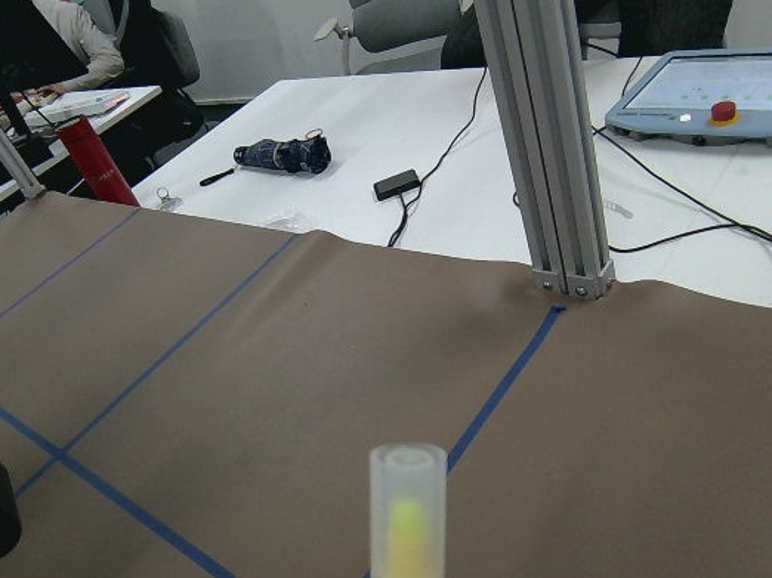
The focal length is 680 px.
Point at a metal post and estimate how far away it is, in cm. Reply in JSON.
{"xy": [527, 15], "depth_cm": 47.4}
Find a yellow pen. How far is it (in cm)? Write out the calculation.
Pixel: (408, 473)
Edges: (371, 566), (442, 566)
Size in pixels = 442 - 371 = 71 px
Real size ≈ 1.4 cm
Depth = focal length * real size / size in pixels = 680 * 1.4 / 71 = 13.4 cm
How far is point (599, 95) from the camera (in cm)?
113.2
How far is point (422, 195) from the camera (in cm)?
108.6
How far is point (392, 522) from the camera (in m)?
0.14
